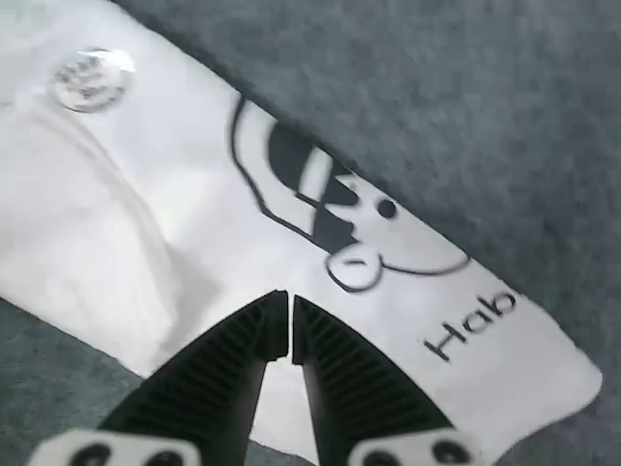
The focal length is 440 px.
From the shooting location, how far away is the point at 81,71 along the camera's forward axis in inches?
7.10

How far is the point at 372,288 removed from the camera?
0.714ft

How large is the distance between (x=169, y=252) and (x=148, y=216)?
0.019m

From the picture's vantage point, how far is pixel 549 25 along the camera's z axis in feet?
0.608

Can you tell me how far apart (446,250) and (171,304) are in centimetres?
13.7

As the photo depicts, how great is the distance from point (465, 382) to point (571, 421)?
2.78 inches

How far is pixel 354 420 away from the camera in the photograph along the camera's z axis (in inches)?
3.34

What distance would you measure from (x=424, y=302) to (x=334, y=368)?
13.1 cm

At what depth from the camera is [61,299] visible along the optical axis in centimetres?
21.1

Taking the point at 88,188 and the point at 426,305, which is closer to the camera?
the point at 88,188

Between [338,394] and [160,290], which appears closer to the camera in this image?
[338,394]

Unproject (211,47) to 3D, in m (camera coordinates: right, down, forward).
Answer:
(-0.045, -0.076, 0.180)

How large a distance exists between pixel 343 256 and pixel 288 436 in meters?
0.110

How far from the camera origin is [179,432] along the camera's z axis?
0.079 m

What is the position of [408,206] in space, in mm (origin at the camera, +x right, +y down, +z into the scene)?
(41, -13, 206)

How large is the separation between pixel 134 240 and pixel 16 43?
3.64 inches

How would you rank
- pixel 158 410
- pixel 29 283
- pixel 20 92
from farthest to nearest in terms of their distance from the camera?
pixel 29 283
pixel 20 92
pixel 158 410

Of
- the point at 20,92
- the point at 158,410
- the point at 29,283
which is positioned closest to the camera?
the point at 158,410

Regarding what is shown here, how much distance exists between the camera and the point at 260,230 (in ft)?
0.674

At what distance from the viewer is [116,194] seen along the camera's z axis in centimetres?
19.7

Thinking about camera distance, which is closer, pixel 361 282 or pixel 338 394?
pixel 338 394

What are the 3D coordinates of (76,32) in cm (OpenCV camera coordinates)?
(-9.8, -8.1, 17.6)

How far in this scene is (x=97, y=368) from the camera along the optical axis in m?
0.224
